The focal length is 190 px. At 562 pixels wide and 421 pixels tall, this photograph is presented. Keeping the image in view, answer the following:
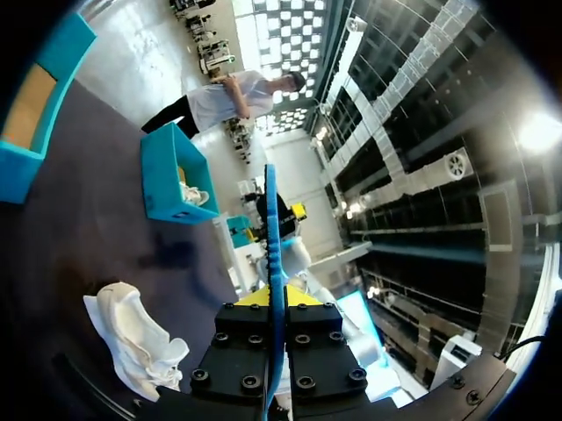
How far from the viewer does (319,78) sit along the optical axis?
5609 mm

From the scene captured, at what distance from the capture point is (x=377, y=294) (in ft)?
18.844

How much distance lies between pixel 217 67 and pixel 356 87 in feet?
16.579

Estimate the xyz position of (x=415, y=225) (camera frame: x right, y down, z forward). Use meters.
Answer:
(3.477, 0.284, 3.810)

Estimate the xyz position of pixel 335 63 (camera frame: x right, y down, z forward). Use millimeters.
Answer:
(1772, -4829, 4266)

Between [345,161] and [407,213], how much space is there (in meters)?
2.670

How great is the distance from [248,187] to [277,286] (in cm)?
682.1

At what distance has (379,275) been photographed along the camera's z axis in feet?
18.471

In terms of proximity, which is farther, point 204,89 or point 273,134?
point 273,134

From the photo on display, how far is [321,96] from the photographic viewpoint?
598.0 cm

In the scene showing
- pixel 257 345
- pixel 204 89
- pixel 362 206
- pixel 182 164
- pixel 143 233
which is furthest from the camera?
pixel 362 206

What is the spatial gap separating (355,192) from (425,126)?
3.734m

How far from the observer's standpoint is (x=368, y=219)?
5.933 meters

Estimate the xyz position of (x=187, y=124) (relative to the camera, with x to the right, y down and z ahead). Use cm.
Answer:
(-76.5, -74.8, 128.1)

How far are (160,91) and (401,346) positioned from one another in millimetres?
9284

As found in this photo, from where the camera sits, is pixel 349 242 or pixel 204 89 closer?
pixel 204 89

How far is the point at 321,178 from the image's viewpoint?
714.7 cm

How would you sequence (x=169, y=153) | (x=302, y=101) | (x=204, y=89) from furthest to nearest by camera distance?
(x=302, y=101), (x=204, y=89), (x=169, y=153)

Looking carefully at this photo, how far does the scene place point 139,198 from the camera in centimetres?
43.1

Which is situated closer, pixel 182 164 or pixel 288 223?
pixel 288 223

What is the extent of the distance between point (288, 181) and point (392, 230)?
13.759 feet

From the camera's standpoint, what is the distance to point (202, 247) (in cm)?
82.6

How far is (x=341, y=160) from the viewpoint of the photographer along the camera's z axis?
596.0cm
